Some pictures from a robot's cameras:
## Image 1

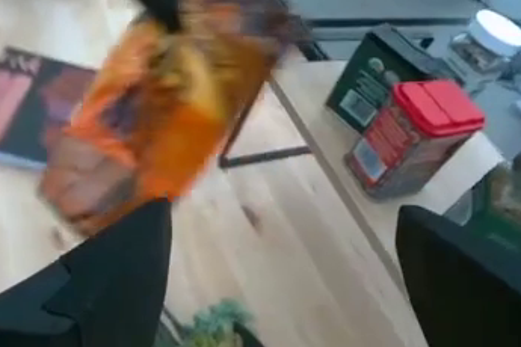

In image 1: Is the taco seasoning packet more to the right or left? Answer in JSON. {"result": "left"}
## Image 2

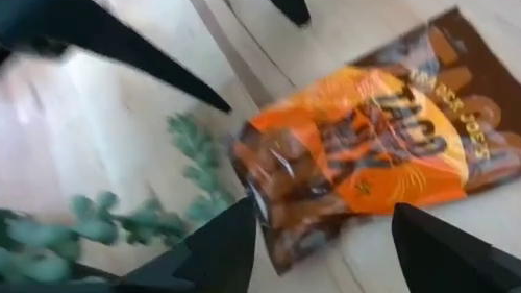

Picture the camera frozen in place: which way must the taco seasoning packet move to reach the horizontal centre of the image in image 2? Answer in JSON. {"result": "left"}
